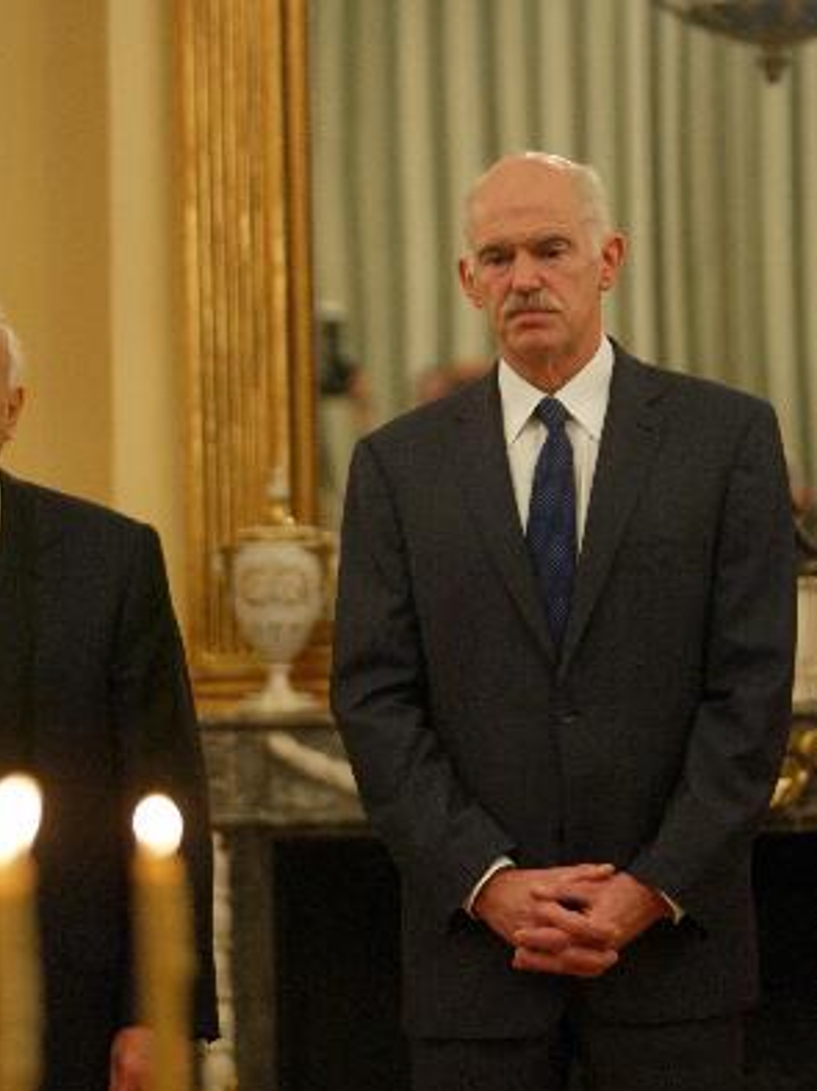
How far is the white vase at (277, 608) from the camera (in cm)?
902.3
